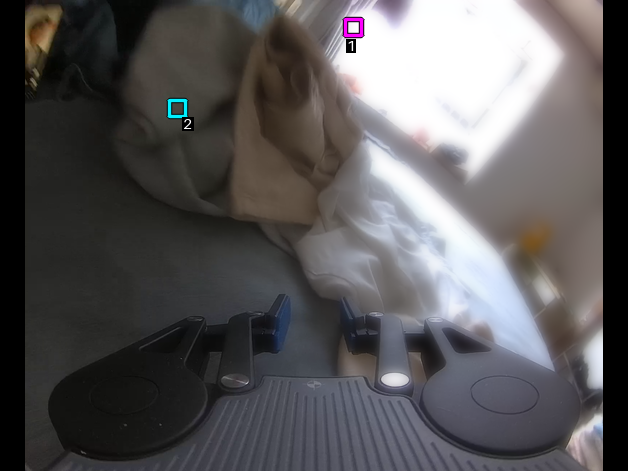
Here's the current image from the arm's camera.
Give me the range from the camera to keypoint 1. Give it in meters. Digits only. 1.55
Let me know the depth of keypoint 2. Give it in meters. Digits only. 0.20
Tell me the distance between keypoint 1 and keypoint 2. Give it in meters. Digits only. 2.01
